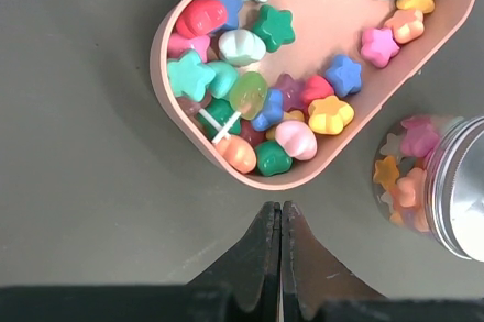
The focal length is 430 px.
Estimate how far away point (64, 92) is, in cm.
19.7
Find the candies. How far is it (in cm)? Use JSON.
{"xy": [275, 25], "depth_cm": 21.6}
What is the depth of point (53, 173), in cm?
19.9
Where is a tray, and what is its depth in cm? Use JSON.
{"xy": [462, 15], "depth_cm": 24.1}
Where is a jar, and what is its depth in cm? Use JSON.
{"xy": [410, 181], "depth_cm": 25.3}
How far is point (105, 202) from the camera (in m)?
0.211
